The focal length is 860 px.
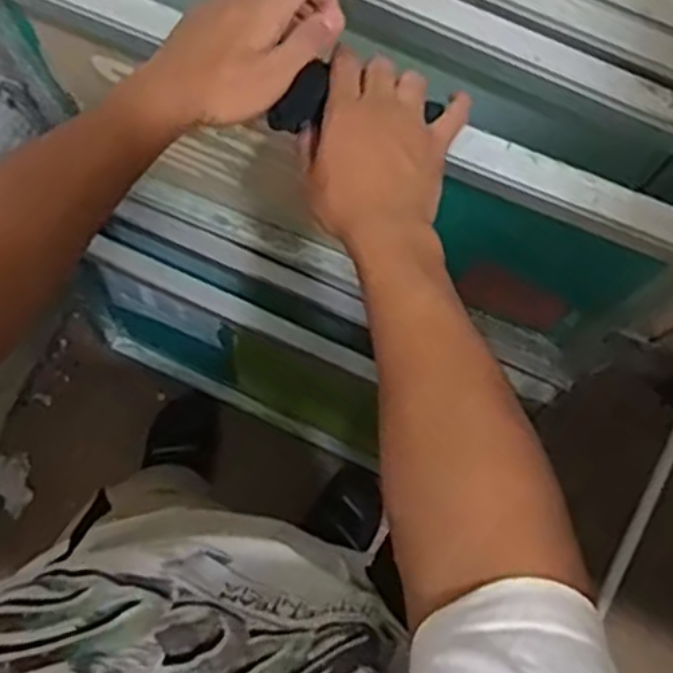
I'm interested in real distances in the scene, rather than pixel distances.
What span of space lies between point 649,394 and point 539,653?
3.946 feet

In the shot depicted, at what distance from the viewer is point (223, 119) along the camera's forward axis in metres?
0.527

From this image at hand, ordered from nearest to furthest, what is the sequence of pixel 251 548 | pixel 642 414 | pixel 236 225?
pixel 251 548, pixel 236 225, pixel 642 414

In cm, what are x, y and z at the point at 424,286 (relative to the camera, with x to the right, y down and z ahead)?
(4.7, -2.7, 45.9)

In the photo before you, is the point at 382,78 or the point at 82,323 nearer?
the point at 382,78

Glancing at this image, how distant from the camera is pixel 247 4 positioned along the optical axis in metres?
0.541

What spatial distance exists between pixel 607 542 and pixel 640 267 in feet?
2.476

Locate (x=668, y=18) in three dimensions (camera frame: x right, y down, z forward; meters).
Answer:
(0.238, -0.228, 0.594)

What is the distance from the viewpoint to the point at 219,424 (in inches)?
57.35

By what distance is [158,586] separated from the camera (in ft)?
1.477

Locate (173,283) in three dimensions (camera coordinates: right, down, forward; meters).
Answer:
(-0.212, -0.070, 1.120)

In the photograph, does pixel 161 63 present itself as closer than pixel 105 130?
No

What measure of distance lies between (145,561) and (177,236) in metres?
0.615

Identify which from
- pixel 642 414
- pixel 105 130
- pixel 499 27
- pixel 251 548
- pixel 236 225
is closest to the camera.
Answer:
pixel 105 130

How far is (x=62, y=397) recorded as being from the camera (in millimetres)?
1462

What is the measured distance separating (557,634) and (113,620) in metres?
0.201

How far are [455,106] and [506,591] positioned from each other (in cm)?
33.3

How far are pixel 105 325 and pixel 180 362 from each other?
13.8 centimetres

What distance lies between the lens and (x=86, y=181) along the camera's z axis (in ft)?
1.491

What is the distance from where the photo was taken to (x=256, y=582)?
1.604 ft

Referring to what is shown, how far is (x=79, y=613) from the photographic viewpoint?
40.7 centimetres

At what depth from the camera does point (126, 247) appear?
1.080 m

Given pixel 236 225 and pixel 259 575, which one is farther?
pixel 236 225
